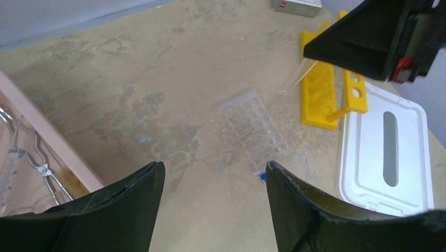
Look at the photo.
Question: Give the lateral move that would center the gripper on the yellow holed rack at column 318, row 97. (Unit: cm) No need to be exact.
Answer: 20 cm to the right

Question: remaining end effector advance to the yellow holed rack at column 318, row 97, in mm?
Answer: about 280 mm

